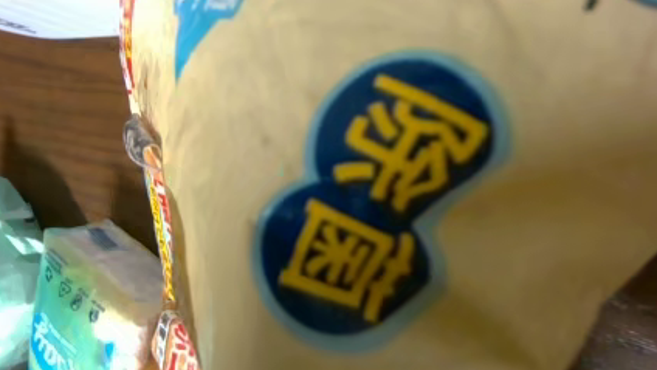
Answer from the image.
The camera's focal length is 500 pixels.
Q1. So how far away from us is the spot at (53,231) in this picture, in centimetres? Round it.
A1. approx. 15 cm

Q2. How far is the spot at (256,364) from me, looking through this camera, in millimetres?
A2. approx. 66 mm

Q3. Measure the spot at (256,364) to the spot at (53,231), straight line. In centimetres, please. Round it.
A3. approx. 11 cm

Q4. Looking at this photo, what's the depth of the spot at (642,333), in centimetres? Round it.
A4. approx. 10 cm

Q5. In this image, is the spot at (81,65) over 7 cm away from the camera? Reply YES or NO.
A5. YES

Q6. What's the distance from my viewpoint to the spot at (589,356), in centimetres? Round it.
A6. approx. 10 cm

